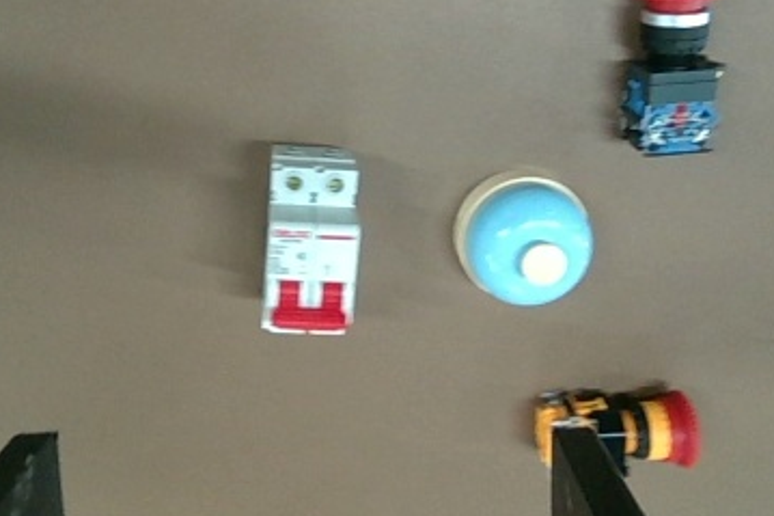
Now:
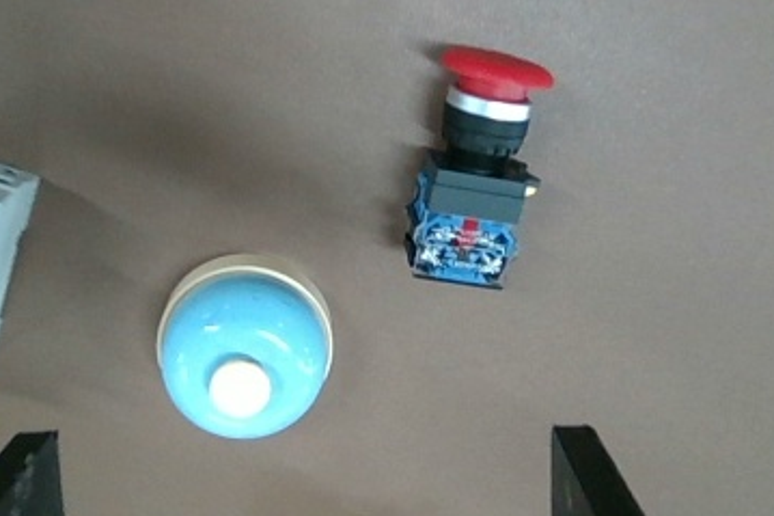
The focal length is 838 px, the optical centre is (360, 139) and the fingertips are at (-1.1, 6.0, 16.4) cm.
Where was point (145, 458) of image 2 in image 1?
[460, 340]
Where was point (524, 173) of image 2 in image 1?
[710, 62]
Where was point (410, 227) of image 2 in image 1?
[630, 122]
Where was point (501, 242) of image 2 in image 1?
[705, 116]
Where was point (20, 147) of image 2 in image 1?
[330, 132]
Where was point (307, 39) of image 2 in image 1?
[523, 2]
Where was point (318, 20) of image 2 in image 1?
out of view
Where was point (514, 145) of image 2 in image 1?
[701, 44]
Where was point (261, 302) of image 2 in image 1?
[538, 201]
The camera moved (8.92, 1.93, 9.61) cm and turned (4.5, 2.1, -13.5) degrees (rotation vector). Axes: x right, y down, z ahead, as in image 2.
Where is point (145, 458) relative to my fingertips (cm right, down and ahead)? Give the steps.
Match in image 1: (460, 340)
Lens distortion: small
With the camera's turn undone = (460, 340) rotated by (-4.5, -2.1, 13.5) degrees = (373, 425)
Shift in x = 373 - 145 = 228 px
Pixels from centre = 373 - 360 = 13 px
Depth = (focal length · move right - pixels from centre · move ahead) / shift = (838 · 8.92 - 13 · 9.61) / 228 = (7474.96 - 124.93) / 228 = 7350.03 / 228 = 32.2 cm
Right of the camera = (x - centre x) · depth / focal length = (145 - 360) · 32.2 / 838 = -8.3 cm
Down from the camera = (y - centre y) · depth / focal length = (458 - 139) · 32.2 / 838 = 12.3 cm
Offset = (right, down, depth) - fingertips = (-8.3, 12.3, 32.2) - (-1.1, 6.0, 16.4) = (-7.2, 6.3, 15.8) cm
If I closed now, would that point be between the fingertips? no
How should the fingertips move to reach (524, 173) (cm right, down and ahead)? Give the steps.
Match in image 1: (710, 62)
Lens distortion: small
With the camera's turn undone = (710, 62) rotated by (-4.5, -2.1, 13.5) degrees = (675, 207)
Shift in x = 675 - 524 = 151 px
Pixels from centre = 675 - 360 = 315 px
Depth = (focal length · move right - pixels from centre · move ahead) / shift = (838 · 8.92 - 315 · 9.61) / 151 = (7474.96 - 3027.15) / 151 = 4447.81 / 151 = 29.5 cm
Right of the camera = (x - centre x) · depth / focal length = (524 - 360) · 29.5 / 838 = 5.8 cm
Down from the camera = (y - centre y) · depth / focal length = (173 - 139) · 29.5 / 838 = 1.2 cm
Offset = (right, down, depth) - fingertips = (5.8, 1.2, 29.5) - (-1.1, 6.0, 16.4) = (6.9, -4.8, 13.1) cm
If I closed now, would that point be between the fingertips? no
